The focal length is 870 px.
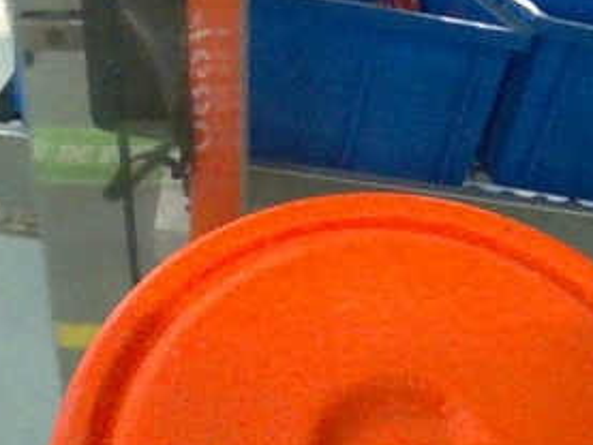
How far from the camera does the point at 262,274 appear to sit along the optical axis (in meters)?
0.066

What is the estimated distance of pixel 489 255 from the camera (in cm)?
6.8

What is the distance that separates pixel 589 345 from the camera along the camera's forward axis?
0.067m

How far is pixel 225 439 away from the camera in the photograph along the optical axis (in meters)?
0.063

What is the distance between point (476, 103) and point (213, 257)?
803mm

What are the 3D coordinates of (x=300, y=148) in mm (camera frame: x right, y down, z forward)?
(2, -71, 848)

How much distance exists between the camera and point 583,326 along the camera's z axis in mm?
67

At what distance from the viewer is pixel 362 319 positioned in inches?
2.55

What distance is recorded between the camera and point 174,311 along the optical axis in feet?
0.215

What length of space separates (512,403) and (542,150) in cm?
84.6

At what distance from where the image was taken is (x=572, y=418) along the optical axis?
6.5 cm

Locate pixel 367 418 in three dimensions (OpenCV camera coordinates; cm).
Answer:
(0.5, 1.5, 6.3)

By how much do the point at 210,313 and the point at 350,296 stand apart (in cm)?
1.1

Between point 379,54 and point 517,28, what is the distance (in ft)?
0.421

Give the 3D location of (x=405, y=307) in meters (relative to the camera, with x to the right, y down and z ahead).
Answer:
(0.008, 0.006, 0.065)

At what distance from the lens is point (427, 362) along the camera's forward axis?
0.064 m
